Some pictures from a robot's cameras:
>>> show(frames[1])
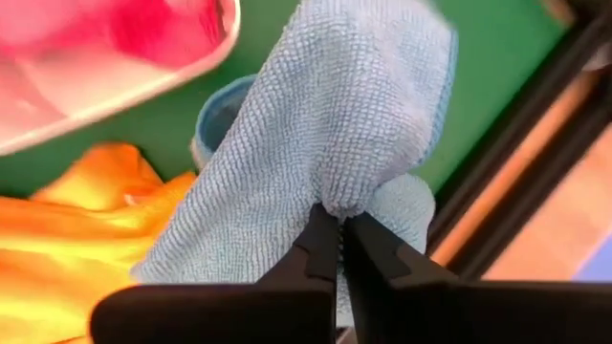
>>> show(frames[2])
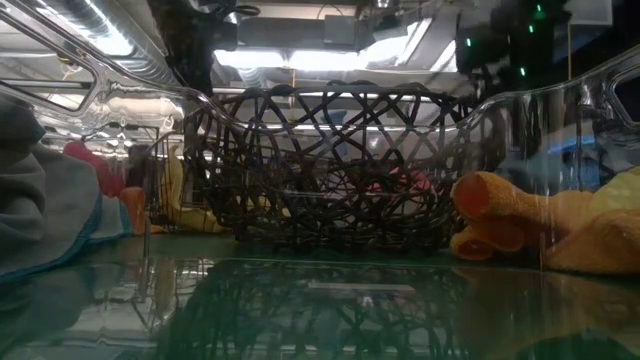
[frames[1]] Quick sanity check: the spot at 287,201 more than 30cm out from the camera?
no
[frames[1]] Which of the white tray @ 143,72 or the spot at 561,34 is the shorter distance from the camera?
the white tray @ 143,72
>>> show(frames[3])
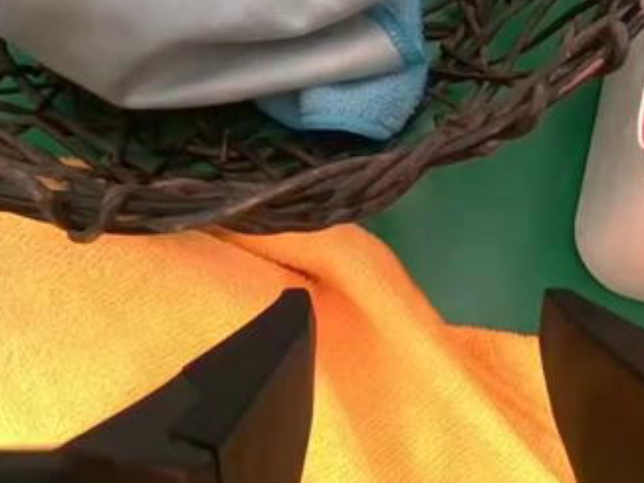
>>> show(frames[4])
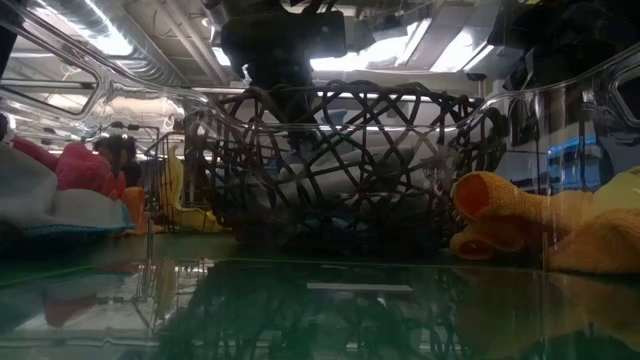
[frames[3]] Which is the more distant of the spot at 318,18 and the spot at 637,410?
the spot at 318,18
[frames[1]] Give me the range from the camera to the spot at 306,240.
7.6cm
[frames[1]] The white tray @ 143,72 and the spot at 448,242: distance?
26.5cm
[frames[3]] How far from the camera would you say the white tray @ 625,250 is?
19.7cm
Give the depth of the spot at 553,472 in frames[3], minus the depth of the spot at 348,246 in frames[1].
11.2cm
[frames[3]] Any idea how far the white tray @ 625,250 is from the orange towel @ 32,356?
18.3cm
